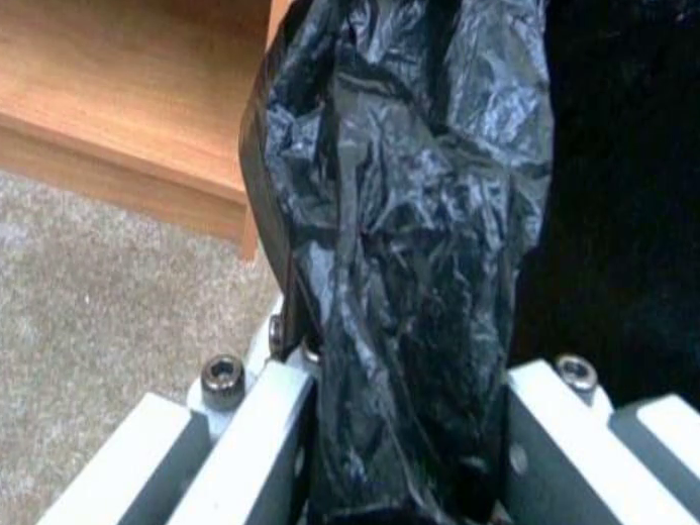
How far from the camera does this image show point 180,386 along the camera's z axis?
409mm

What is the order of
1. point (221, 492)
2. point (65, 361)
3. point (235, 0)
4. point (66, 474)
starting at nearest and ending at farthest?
point (221, 492), point (66, 474), point (65, 361), point (235, 0)

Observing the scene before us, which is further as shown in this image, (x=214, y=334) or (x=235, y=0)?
(x=235, y=0)

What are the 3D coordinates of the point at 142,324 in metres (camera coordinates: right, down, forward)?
(-0.184, 0.041, 0.429)

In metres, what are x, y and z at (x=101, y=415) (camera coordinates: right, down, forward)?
(-0.195, 0.090, 0.379)

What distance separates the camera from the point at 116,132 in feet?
1.459

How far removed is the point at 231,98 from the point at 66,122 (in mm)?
160

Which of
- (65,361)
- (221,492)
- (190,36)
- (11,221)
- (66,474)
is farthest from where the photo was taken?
(190,36)

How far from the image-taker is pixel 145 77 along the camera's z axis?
49.5 centimetres

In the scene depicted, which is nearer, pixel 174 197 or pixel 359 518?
pixel 359 518

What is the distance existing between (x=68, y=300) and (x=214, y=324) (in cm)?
12.8

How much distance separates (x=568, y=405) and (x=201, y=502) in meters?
0.066

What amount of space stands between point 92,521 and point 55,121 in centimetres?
44.6

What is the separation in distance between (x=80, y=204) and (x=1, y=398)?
16.3 centimetres

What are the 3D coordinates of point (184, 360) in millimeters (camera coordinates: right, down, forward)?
(-143, 63, 422)

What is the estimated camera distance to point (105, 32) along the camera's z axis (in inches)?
20.24

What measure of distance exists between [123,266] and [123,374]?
0.291ft

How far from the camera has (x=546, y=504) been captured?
92 millimetres

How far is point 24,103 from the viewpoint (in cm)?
43.2

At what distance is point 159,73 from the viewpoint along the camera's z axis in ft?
1.652

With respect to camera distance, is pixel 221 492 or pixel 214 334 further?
pixel 214 334

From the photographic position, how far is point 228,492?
0.078 meters

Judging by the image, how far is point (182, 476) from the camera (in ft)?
0.290
